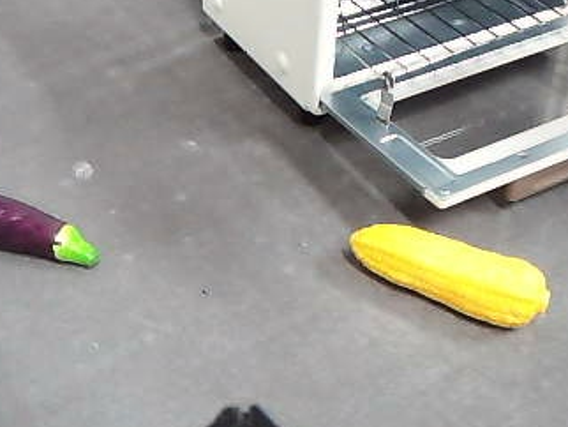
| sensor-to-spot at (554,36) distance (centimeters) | 73.6 |
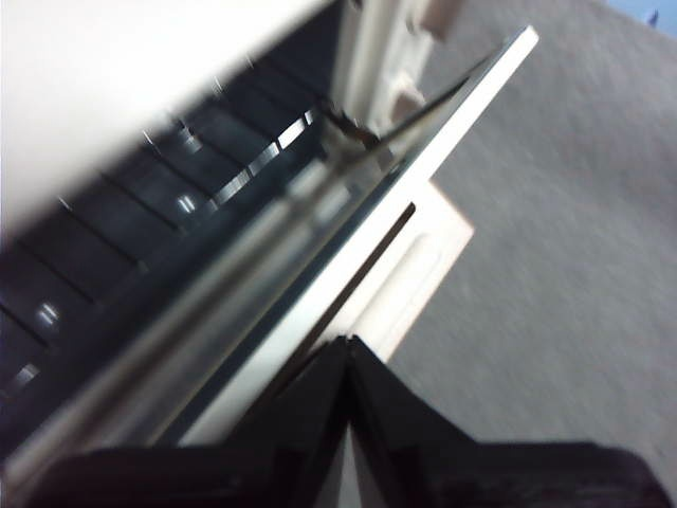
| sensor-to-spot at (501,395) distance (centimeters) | 30.0 |
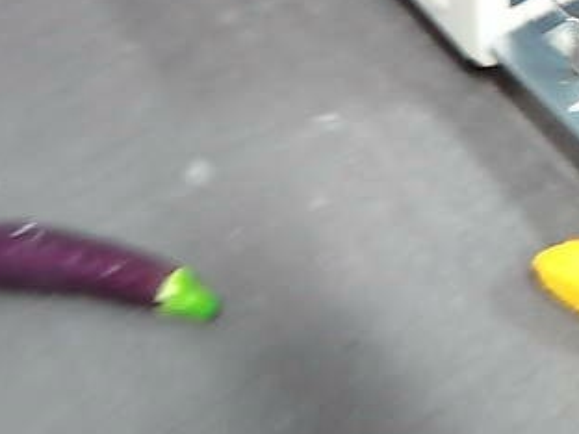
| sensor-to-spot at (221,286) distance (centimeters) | 50.6 |
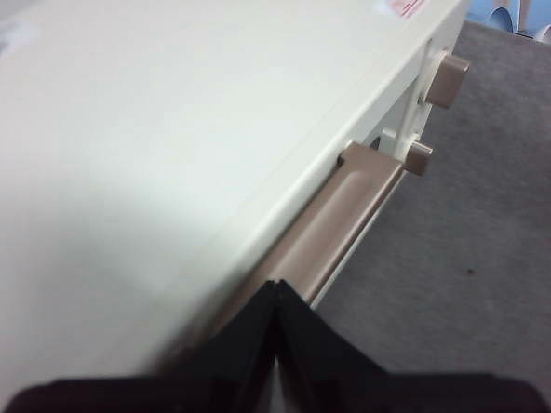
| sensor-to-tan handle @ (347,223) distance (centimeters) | 17.8 |
